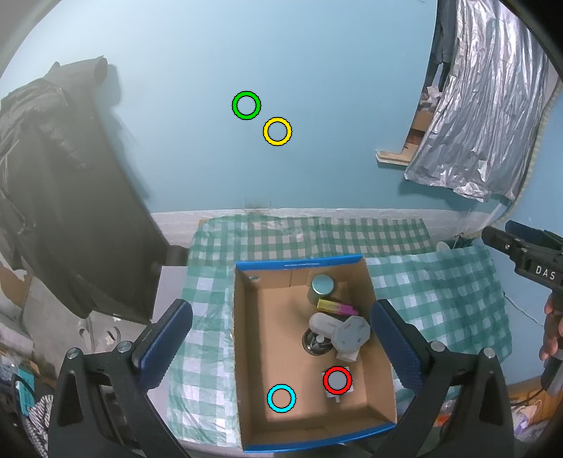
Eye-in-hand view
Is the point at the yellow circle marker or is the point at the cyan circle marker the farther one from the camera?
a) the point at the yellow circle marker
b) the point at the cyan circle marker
a) the point at the yellow circle marker
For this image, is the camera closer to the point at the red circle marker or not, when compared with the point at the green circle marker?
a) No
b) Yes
b) Yes
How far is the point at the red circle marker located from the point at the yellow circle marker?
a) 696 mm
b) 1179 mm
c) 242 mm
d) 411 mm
a) 696 mm
